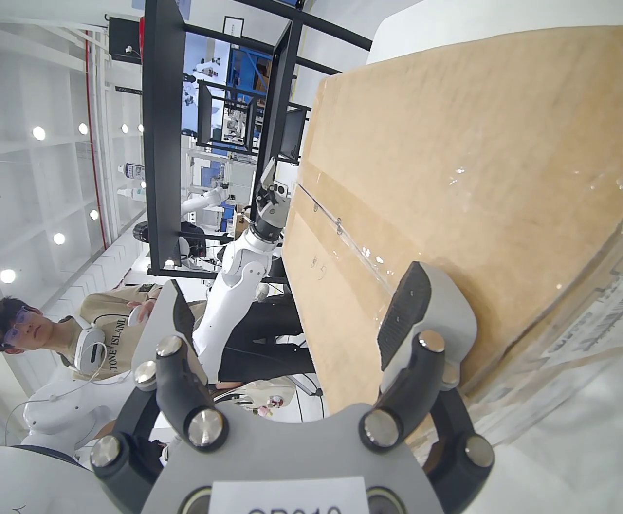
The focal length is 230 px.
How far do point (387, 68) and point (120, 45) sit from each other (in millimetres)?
4323

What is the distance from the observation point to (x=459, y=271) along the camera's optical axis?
0.091 m

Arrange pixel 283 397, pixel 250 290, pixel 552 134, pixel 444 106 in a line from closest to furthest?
pixel 552 134 → pixel 444 106 → pixel 250 290 → pixel 283 397

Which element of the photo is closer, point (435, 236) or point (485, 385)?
point (485, 385)

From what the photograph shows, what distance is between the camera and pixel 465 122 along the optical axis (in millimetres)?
92

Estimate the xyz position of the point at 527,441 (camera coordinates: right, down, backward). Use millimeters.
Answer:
(190, 154, -180)

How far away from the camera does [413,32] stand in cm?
34.0

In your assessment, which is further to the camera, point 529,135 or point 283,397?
point 283,397

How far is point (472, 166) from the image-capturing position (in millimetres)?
88

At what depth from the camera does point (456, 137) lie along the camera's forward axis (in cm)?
9.5

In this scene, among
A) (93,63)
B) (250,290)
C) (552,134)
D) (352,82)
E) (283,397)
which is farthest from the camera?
(93,63)

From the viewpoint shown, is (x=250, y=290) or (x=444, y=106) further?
(x=250, y=290)

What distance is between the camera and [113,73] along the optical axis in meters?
3.557

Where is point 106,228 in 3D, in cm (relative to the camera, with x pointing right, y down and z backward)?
(-378.4, -56.8, -444.8)

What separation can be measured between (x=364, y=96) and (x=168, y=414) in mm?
212

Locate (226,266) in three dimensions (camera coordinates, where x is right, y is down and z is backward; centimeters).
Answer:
(-16.9, 2.2, -51.9)

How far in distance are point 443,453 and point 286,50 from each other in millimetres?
831

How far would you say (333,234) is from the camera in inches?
7.91

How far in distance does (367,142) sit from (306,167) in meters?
0.130

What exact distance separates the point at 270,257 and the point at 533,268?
1.597 feet

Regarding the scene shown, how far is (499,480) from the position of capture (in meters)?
0.195

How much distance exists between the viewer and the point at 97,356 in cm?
81.8

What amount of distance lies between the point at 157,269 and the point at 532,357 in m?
0.875
